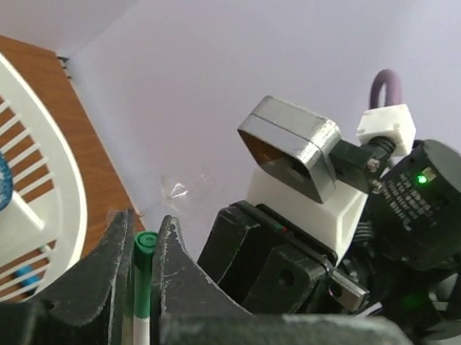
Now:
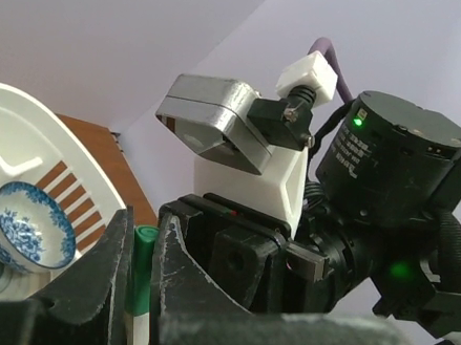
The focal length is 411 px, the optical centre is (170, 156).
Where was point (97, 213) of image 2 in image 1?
[37, 152]
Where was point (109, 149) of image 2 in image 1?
[54, 75]
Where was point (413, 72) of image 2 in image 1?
[373, 17]
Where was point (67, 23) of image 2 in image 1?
out of view
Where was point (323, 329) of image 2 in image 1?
on the gripper
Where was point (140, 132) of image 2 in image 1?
[89, 59]
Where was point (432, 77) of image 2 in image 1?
[391, 23]
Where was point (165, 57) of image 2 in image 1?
out of view
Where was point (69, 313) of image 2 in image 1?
on the gripper
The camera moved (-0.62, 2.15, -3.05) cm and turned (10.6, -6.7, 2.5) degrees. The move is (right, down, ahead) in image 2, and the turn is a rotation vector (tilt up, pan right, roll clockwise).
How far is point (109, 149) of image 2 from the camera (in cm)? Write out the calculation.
In image 1: (54, 75)
Lens distortion: small
With the camera's turn undone = (54, 75) rotated by (-10.6, 6.7, -2.5) degrees = (104, 157)
Parallax in y = 157 - 149 = 8 px, too small to triangulate
Depth ≈ 99.9 cm
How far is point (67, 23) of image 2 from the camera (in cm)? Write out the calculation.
In image 1: out of view, so can't triangulate
Depth ≈ 73.9 cm
